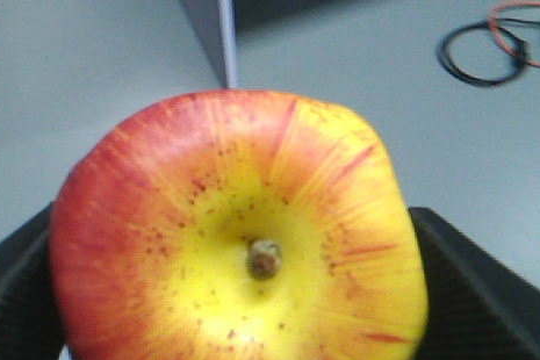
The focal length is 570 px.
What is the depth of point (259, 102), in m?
0.104
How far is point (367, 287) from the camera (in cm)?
9.4
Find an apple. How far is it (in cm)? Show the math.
Position in the image: (236, 257)
Opposite edges: (50, 244), (416, 244)
Size in pixels = 416 - 50 = 366 px
Real size ≈ 6.2 cm
Depth = focal length * real size / size in pixels = 570 * 6.2 / 366 = 9.7 cm
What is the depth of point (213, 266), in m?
0.096
